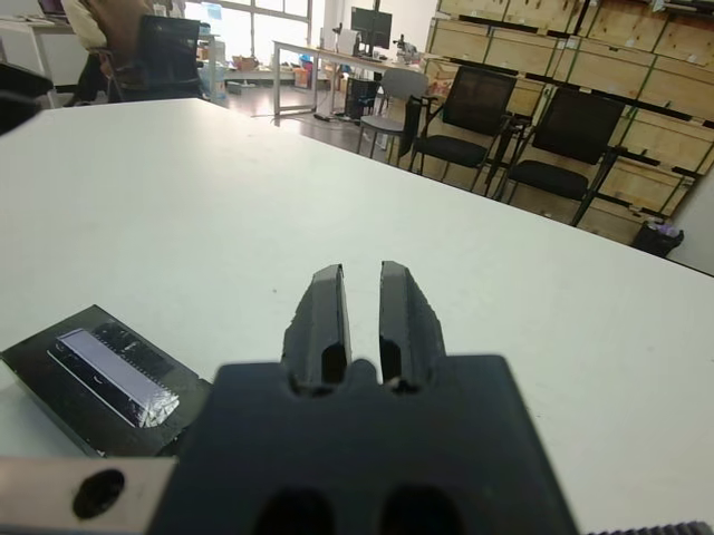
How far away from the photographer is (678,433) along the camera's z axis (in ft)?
0.78

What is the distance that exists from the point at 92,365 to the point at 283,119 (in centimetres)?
385.3

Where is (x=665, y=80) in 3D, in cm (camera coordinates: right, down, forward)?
(179.0, -124.0, 192.7)

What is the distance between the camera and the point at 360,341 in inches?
10.28

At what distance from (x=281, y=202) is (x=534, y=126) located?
247.2 cm

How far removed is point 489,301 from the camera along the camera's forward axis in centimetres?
33.0

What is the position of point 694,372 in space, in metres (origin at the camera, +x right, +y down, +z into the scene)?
(0.297, 0.080, 0.295)

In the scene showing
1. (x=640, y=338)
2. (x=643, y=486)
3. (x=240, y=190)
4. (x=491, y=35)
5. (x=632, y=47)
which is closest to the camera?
(x=643, y=486)

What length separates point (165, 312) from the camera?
25.1 centimetres

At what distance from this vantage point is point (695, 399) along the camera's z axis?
0.27 m

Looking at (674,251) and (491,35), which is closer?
(674,251)

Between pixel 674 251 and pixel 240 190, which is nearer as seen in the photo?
pixel 240 190

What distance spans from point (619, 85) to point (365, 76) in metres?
2.60

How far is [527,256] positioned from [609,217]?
2379 mm

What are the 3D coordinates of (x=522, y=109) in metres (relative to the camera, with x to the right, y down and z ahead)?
(1.192, -1.367, 2.558)

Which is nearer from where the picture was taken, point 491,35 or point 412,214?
point 412,214

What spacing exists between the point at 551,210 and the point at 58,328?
106.30 inches

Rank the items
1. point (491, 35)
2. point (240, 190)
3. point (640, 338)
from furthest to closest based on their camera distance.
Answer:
point (491, 35)
point (240, 190)
point (640, 338)

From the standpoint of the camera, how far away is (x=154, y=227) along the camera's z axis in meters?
0.34

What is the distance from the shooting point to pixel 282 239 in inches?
14.42

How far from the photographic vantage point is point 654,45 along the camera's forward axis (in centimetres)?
198.9

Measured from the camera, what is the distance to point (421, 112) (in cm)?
240.9

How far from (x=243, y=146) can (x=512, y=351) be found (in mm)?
567
